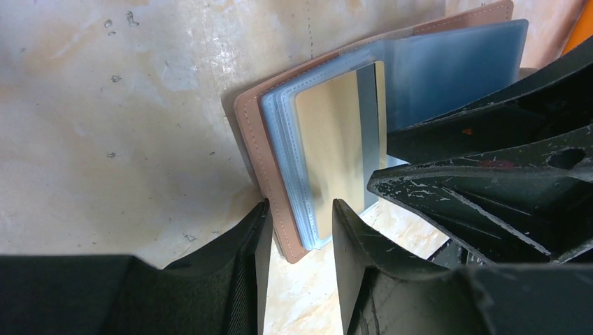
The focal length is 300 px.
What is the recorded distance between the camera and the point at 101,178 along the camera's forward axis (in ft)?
0.344

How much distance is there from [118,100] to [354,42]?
4.18 inches

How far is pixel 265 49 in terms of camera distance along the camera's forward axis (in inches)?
4.82

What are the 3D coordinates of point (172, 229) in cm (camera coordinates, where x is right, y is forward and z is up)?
(-5.5, 12.8, -2.6)

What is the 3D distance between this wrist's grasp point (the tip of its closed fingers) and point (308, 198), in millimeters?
6

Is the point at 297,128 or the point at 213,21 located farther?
the point at 297,128

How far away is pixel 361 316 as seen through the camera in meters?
0.073

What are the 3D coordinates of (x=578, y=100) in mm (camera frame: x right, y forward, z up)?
(111, 120, 27)

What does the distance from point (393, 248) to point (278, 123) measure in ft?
0.226

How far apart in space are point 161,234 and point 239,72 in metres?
0.075

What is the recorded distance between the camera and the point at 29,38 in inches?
3.22

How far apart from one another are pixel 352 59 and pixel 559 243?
114 mm

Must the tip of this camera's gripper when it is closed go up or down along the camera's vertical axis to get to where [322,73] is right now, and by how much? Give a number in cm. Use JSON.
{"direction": "up", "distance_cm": 6.1}

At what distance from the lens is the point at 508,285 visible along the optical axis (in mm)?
31

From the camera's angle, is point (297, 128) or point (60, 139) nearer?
point (60, 139)

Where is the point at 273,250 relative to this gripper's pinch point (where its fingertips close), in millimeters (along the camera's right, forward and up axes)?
(-15, 19, -27)

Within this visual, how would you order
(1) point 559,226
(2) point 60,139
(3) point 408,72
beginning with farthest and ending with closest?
(3) point 408,72 > (1) point 559,226 > (2) point 60,139

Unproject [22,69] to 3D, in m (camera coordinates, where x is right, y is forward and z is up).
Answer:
(-0.078, 0.083, 0.027)

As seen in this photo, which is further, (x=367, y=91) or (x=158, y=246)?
(x=367, y=91)

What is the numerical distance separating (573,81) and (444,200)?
0.219 feet

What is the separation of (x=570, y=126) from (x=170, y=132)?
0.540 feet

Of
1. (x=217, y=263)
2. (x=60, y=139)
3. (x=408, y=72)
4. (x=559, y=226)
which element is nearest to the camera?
(x=217, y=263)

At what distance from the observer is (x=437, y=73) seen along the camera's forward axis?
6.11 inches

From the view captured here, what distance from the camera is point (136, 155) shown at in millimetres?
109

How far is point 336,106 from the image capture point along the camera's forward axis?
140 mm

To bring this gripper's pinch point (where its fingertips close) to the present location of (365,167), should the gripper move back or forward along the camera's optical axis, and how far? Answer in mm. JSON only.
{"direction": "forward", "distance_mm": 19}

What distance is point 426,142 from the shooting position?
0.526 feet
